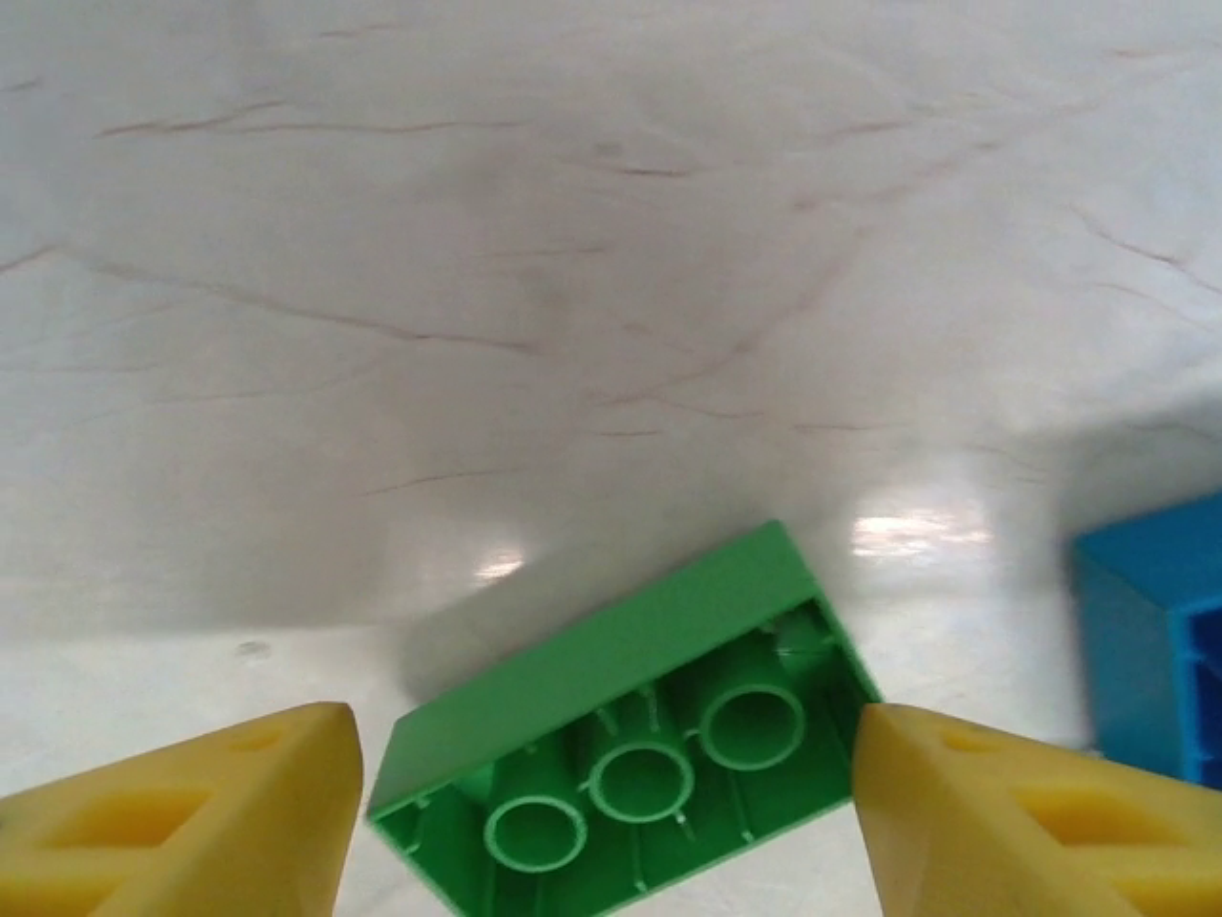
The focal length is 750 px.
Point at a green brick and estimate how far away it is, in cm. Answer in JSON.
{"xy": [676, 730], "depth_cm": 9.6}
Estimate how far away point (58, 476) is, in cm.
10.1
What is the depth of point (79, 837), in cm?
6.6
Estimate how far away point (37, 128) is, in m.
0.086
